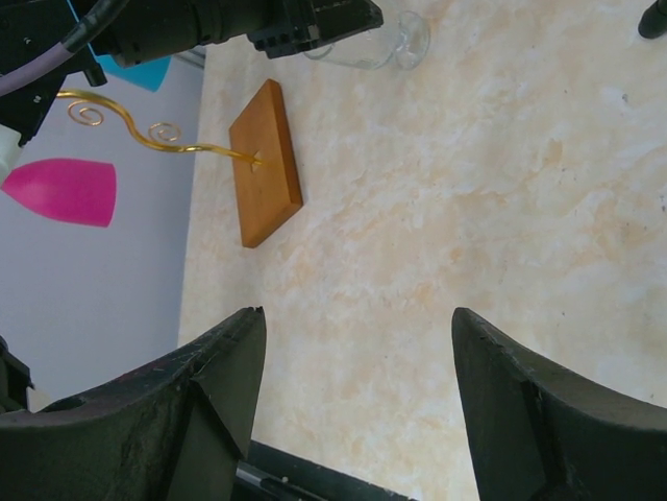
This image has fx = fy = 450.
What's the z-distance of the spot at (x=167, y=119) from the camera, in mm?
911 mm
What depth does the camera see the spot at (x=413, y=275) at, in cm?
41.6 cm
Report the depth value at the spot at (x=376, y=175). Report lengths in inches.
18.7 in
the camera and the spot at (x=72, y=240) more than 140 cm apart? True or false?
false
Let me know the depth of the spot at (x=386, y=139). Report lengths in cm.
47.2 cm
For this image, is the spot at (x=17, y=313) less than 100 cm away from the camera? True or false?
true
